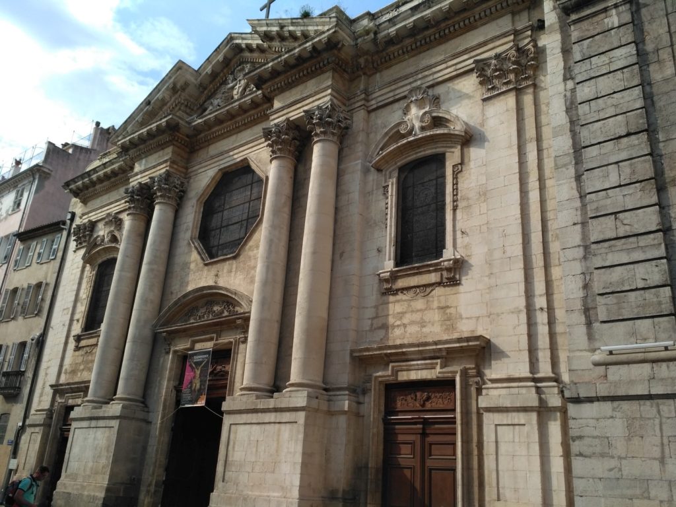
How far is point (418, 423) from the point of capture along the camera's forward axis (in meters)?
12.8

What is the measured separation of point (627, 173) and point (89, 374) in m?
18.1

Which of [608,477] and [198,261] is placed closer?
[608,477]

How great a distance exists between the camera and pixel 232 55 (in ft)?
69.0

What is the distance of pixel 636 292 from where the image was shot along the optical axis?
932cm

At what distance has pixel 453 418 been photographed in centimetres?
1228

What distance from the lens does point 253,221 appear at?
18203mm

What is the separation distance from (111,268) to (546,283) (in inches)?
662

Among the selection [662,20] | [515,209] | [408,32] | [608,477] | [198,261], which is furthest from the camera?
[198,261]

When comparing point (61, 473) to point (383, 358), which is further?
point (61, 473)

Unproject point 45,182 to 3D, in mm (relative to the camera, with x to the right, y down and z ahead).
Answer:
(-16172, -3929, 34156)

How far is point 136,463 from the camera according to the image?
17500 millimetres

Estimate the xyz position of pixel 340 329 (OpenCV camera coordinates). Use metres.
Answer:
(0.05, 1.77, 14.29)

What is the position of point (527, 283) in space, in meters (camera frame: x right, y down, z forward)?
(3.66, 0.58, 11.91)

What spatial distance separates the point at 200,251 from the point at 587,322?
12.3m

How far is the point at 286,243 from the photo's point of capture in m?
16.0

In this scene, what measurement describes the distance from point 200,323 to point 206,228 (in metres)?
3.65

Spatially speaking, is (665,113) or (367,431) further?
(367,431)

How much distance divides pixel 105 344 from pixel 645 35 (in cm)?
1677

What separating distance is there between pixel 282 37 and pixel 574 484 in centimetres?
1451

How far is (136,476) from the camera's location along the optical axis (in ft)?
57.1

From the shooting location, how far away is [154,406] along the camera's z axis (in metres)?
18.1

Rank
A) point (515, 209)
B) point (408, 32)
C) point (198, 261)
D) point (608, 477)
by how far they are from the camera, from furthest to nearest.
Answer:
1. point (198, 261)
2. point (408, 32)
3. point (515, 209)
4. point (608, 477)
